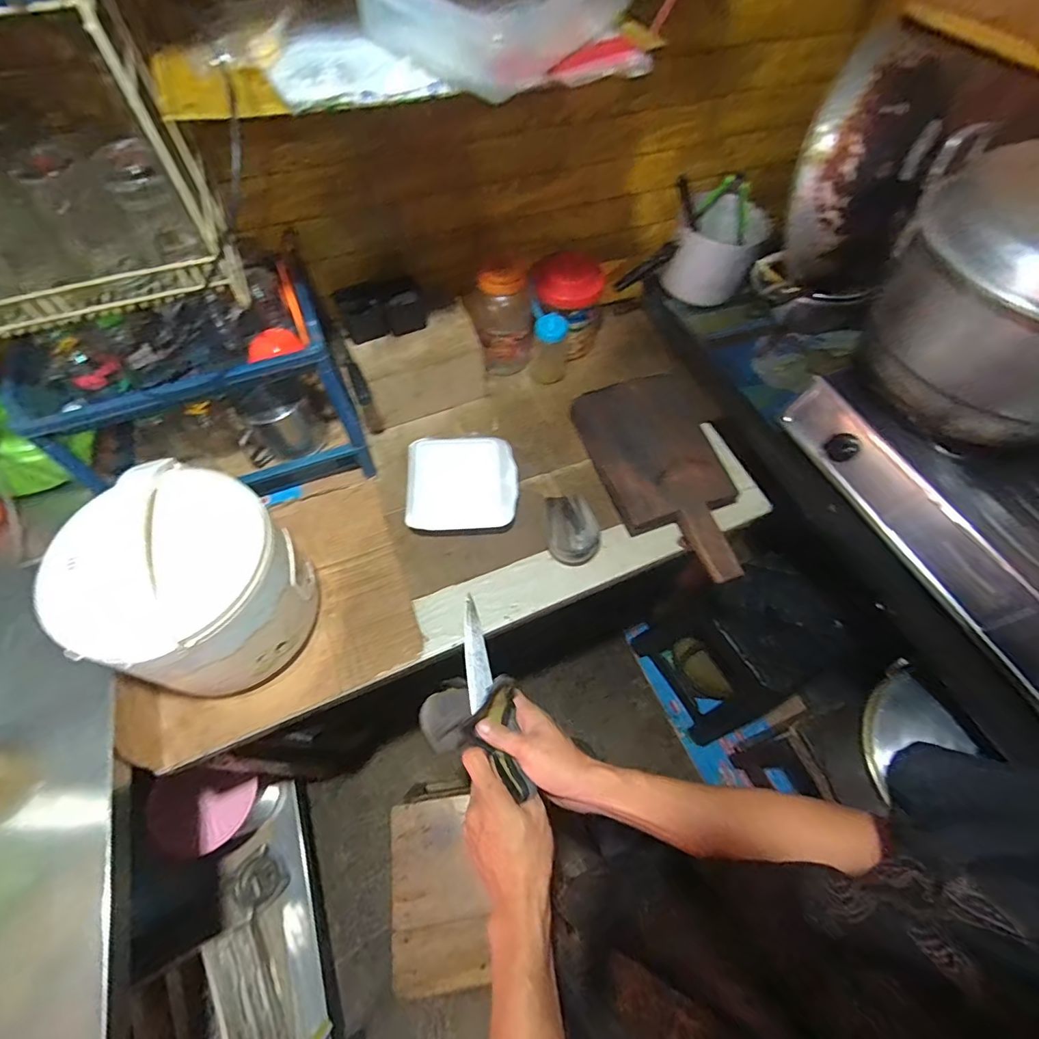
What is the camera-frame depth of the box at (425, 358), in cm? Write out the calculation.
Opposite edges: (369, 389), (481, 347)
Physical size across the view ≈ 23.7 cm
Apparent size = √((481 - 369)² + (389 - 347)²) = 120 px
Focal length ≈ 490 px
Distance = focal length · physical size / apparent size = 490 · 23.7 / 120 = 96.8 cm
